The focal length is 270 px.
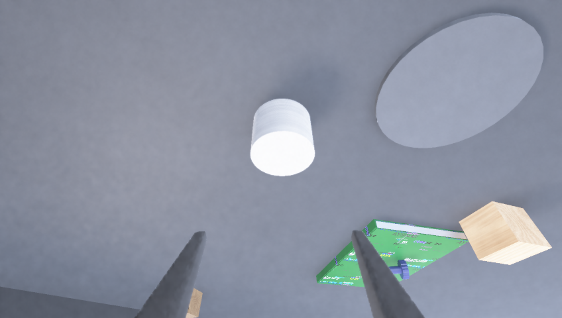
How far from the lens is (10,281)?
0.44 metres

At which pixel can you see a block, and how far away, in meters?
(503, 234), 0.265 meters

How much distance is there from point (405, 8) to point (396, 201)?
194mm

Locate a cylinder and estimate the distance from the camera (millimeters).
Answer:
(281, 138), 165 millimeters

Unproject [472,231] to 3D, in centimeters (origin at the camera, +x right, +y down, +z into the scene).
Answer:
(21.3, 8.1, 29.5)

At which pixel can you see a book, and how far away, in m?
(393, 250), 0.341 m

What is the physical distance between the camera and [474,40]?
0.15 meters

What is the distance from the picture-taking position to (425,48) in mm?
156

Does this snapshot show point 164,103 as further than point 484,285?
No

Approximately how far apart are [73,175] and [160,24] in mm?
180

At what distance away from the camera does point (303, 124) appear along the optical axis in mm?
174

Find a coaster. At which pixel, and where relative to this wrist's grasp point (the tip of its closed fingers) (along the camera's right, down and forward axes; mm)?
(458, 80), offset (116, -84, 54)

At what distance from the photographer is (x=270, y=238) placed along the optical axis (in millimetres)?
338

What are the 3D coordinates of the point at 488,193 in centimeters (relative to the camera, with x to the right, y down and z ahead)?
(21.1, 3.5, 27.1)

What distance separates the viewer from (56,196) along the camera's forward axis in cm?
26.7

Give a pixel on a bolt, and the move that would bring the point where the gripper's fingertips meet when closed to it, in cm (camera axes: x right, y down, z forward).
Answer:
(401, 269), offset (16.1, 11.4, 23.6)

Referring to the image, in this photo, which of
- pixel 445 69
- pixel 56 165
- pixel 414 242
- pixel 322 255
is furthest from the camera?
pixel 322 255

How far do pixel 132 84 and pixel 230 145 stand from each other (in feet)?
0.27

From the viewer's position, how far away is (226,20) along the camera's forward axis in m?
0.15

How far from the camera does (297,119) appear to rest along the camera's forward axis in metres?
0.17

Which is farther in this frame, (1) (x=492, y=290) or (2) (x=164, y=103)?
(1) (x=492, y=290)

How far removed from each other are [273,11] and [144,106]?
111mm
